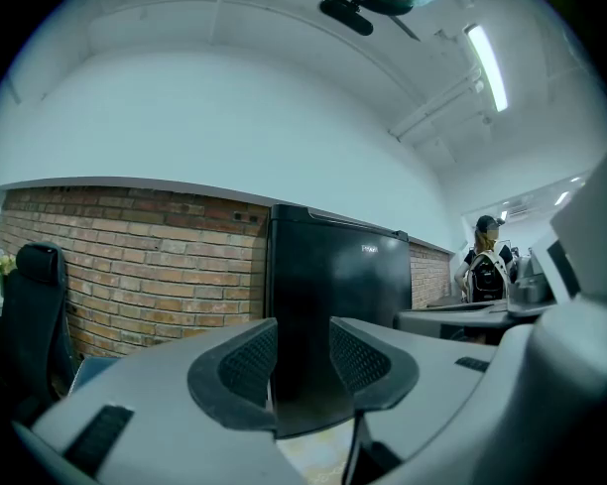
Q1. Tell me the distance from the viewpoint to the point at (435, 230). No need to be exact.
A1. 58 inches from the camera.

Q2. checking depth order, the point at (305, 162) or the point at (332, 293) nearer the camera?
A2. The point at (332, 293) is in front.

Q3. What distance is the point at (180, 290) from the camera at? No need to be exact.
A3. Its depth is about 19 inches.

Q4. Can you tell me whether the point at (396, 125) or the point at (286, 183) is closer to the camera?
A4. The point at (286, 183) is closest.

Q5. What's the distance to the point at (368, 111) from the camera position? No need to be exact.
A5. The depth is 52 inches.

